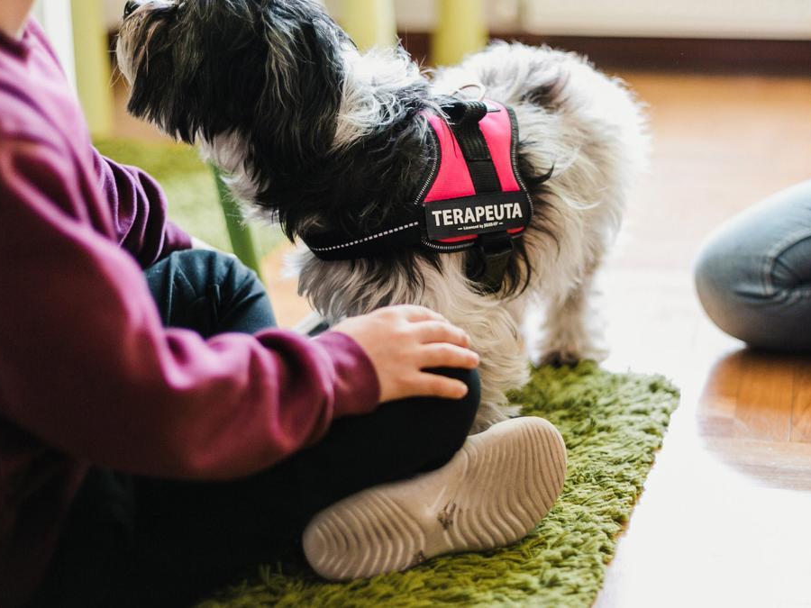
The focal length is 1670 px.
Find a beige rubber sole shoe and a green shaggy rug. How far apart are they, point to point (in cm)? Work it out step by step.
Beige rubber sole shoe: at (444, 504), depth ≈ 120.1 cm
Green shaggy rug: at (564, 534), depth ≈ 127.8 cm
Gap across the image ≈ 9.9 cm
Depth gap = 127.8 - 120.1 = 7.7 cm
Total distance = sqrt(gap across the image^2 + depth gap^2) = sqrt(9.9^2 + 7.7^2) = 12.5 cm
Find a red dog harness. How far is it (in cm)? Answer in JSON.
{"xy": [457, 197], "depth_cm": 129.8}
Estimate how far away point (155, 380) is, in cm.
97.6
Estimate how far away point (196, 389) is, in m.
0.994
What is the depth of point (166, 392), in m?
0.981
